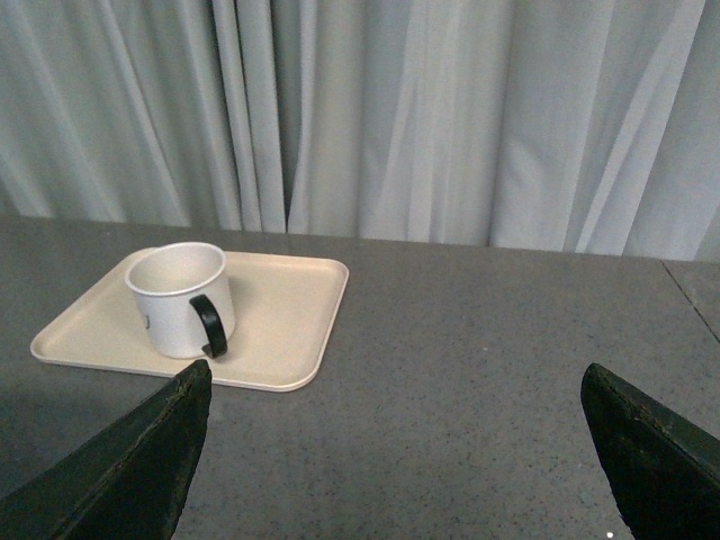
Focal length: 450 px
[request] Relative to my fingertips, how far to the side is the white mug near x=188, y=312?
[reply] Roughly 16.2 cm to the left for the white mug near x=188, y=312.
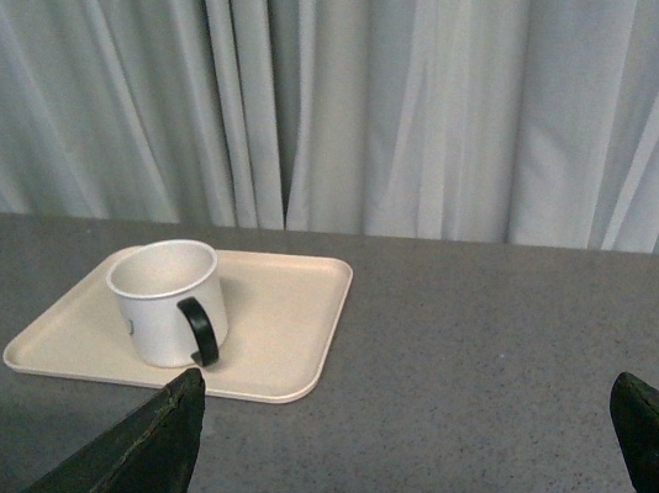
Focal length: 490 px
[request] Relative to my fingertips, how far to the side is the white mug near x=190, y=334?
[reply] Roughly 15.9 cm to the left for the white mug near x=190, y=334.
